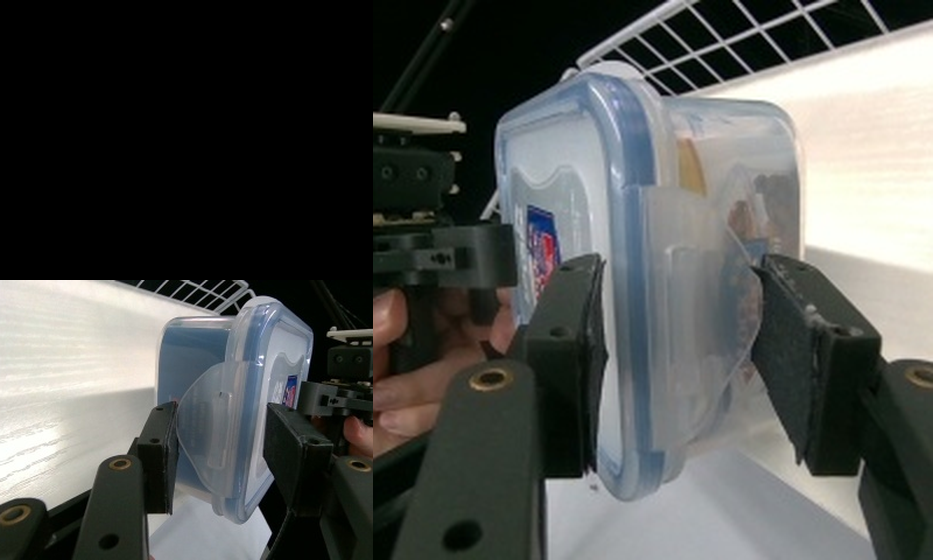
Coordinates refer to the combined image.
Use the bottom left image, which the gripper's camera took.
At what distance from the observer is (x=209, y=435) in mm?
108

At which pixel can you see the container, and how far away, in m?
[224,385], 0.099 m

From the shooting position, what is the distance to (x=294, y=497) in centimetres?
7.6

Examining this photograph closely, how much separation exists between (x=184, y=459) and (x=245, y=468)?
3.5 centimetres

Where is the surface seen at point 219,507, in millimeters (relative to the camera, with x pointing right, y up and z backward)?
(16, -42, -119)

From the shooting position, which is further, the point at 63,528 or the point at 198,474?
the point at 198,474

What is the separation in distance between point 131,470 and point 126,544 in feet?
0.078

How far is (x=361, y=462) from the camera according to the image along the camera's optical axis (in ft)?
0.219

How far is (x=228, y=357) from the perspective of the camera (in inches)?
3.84

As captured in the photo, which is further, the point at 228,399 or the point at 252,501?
the point at 252,501

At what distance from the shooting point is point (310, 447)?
70 mm

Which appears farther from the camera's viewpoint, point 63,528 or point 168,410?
point 168,410

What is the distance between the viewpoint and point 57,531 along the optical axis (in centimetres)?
6.3

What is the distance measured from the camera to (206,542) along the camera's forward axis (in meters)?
0.426

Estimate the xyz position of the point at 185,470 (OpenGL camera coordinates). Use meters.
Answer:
(0.000, -0.026, -0.130)

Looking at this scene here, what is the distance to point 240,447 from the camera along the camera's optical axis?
0.332 feet

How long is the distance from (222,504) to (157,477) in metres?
0.050
